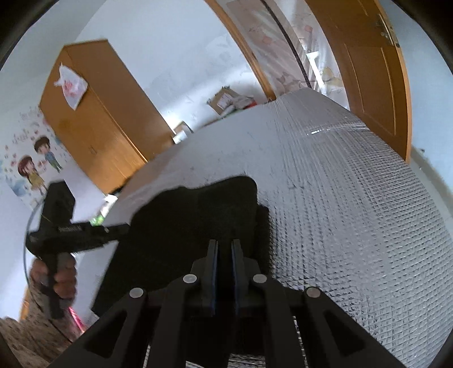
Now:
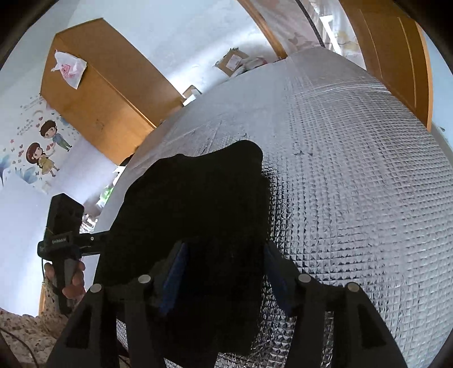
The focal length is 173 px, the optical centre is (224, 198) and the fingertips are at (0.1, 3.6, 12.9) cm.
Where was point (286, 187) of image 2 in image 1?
[283, 214]
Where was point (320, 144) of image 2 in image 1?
[310, 179]
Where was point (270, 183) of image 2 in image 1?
[269, 211]
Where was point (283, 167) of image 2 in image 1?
[280, 198]
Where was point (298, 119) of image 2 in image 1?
[290, 158]
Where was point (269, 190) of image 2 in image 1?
[268, 217]
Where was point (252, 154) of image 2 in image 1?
[251, 187]
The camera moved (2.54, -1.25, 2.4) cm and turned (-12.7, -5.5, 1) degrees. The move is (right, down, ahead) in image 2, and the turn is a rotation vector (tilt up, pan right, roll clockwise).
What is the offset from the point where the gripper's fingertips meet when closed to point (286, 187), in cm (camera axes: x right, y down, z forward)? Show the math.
In image 1: (283, 214)
Lens distortion: small
Without the rotation = (283, 214) rotated by (12.7, 5.5, -1) degrees = (303, 174)
Shift in x = 303 - 286 = 17 px
Pixels from centre = 303 - 224 = 79 px
Depth = (focal length · move right - pixels from centre · move ahead) / shift = (173 · 2.54 - 79 · 2.4) / 17 = (439.42 - 189.6) / 17 = 249.82 / 17 = 14.7 cm
Right of the camera ≈ 5.4 cm
Down from the camera ≈ -1.0 cm
From the fingertips = (right, down, depth) - fingertips = (5.4, -1.0, 14.7) - (0.1, 3.6, 12.9) = (5.3, -4.6, 1.8) cm
Would closing now pinch that exact spot? no
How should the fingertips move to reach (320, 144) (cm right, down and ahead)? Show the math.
In image 1: (310, 179)
Lens distortion: too large to triangulate
Depth by eye ≈ 14.9 cm
Right of the camera ≈ 9.7 cm
Down from the camera ≈ -5.4 cm
From the fingertips = (right, down, depth) - fingertips = (9.7, -5.4, 14.9) - (0.1, 3.6, 12.9) = (9.6, -9.0, 2.0) cm
Would closing now pinch that exact spot? no
